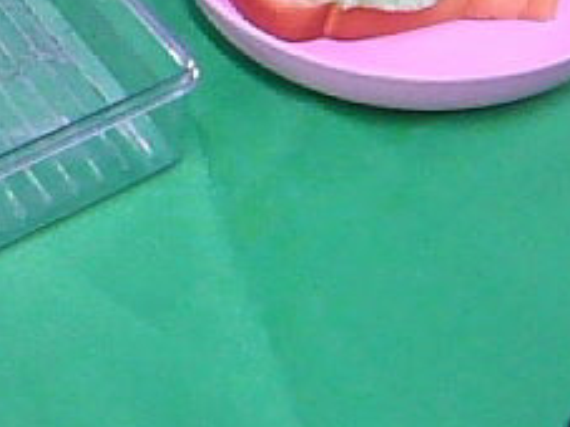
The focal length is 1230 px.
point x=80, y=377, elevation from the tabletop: 0 millimeters.
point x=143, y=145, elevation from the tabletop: 17 millimeters.
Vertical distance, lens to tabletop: 357 millimeters.
